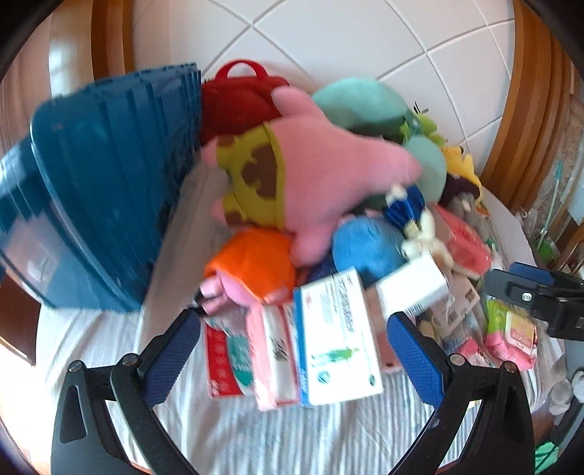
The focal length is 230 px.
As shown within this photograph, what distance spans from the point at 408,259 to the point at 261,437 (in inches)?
10.25

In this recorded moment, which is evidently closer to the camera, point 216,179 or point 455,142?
point 216,179

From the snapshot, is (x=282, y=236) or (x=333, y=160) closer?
(x=333, y=160)

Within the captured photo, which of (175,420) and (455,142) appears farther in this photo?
(455,142)

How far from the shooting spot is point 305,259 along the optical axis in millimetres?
296

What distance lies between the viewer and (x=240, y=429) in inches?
7.53

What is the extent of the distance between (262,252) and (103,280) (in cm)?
21.1

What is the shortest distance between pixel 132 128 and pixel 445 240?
40.0cm

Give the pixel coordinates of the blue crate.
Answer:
(99, 190)

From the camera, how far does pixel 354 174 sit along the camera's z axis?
23.2 centimetres

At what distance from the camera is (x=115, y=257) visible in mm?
172

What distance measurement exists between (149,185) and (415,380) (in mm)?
315

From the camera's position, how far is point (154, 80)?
0.204m

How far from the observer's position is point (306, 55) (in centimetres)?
52.4

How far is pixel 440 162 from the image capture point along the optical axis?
29.5cm

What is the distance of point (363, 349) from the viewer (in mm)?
161

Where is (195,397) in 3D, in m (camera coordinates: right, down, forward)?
(-0.117, 0.182, 0.209)

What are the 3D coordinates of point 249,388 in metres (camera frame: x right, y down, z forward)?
(-0.048, 0.158, 0.214)
